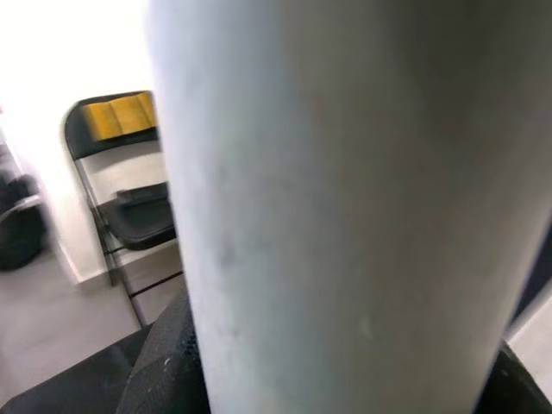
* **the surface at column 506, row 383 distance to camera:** 6.1 cm
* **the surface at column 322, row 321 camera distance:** 5.3 cm
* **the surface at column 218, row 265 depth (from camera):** 5.6 cm
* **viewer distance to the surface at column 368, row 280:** 5.0 cm
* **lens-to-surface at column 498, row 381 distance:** 6.2 cm
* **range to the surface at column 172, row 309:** 6.9 cm
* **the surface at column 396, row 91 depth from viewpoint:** 4.2 cm
